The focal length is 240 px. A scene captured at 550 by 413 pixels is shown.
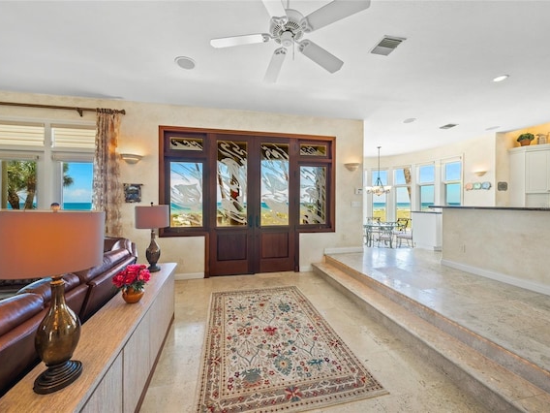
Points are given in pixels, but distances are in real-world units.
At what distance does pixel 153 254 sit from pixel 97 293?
2.97ft

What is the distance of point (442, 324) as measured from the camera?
241 centimetres

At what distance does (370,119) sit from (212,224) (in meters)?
3.93

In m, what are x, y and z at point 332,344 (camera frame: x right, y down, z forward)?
(0.57, 1.38, 2.42)

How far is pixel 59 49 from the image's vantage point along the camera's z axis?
2627 mm

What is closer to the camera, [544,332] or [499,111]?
[544,332]

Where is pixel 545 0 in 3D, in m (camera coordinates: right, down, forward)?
(2.31, -1.76, 2.14)

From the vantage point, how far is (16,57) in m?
2.76

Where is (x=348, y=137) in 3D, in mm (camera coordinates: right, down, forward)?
(1538, -1473, 5128)

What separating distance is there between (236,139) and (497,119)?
5.38 m

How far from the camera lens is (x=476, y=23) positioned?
7.89 ft

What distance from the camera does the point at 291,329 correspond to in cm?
268

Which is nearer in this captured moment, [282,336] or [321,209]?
[282,336]

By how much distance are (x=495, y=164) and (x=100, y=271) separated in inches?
320

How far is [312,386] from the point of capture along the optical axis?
1.88 meters

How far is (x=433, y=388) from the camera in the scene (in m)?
1.88

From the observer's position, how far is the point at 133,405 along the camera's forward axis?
1.48m

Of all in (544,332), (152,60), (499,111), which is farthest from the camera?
(499,111)

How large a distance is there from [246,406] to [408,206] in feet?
28.5

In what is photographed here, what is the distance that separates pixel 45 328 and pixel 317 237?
4415mm

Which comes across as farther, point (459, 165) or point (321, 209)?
point (459, 165)

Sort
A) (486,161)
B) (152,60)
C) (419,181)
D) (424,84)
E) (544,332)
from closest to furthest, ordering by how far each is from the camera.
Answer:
(544,332) < (152,60) < (424,84) < (486,161) < (419,181)

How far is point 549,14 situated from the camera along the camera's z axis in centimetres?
229
